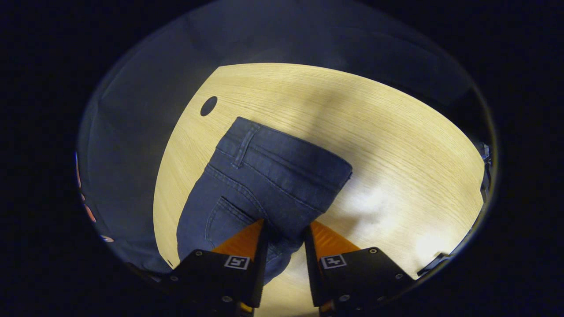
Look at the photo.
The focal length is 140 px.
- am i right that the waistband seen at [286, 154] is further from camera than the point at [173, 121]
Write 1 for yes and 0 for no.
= 0
